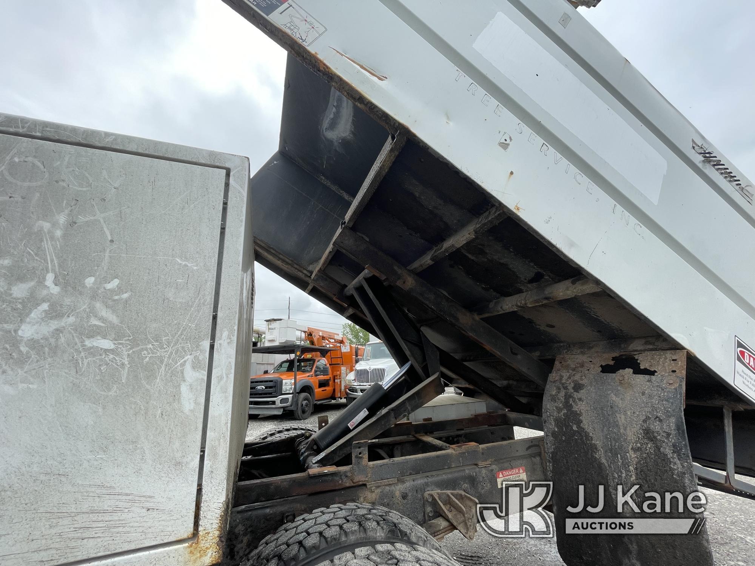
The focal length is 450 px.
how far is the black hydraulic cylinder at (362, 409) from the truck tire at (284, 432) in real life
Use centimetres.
Approx. 74.5 centimetres
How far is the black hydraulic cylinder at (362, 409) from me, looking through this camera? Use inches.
Approx. 99.7 inches
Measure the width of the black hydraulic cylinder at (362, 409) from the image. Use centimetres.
Approx. 13.1 centimetres
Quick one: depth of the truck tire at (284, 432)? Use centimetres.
Approx. 297.7 centimetres
